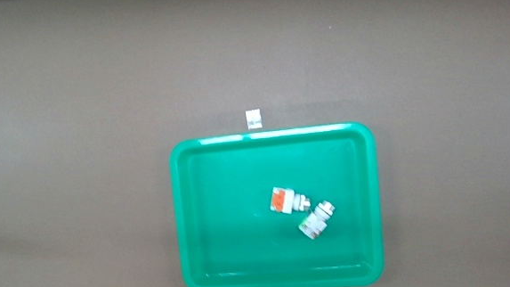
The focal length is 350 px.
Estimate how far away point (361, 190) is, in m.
0.565
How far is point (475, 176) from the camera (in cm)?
55.4
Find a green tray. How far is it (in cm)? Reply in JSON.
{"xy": [239, 247], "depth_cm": 60.5}
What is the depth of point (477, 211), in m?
0.559
